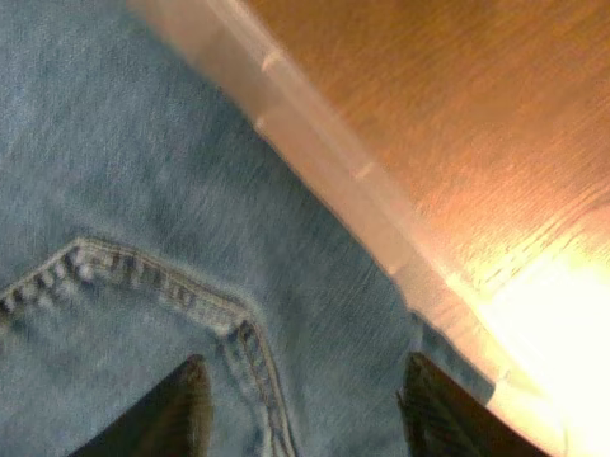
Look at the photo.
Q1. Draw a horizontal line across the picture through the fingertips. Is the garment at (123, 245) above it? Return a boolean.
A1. true

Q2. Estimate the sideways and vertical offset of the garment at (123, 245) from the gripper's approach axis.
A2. 11.4 cm to the left; 4.8 cm down

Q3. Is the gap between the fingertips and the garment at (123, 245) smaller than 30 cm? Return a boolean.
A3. true

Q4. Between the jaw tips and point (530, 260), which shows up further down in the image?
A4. the jaw tips

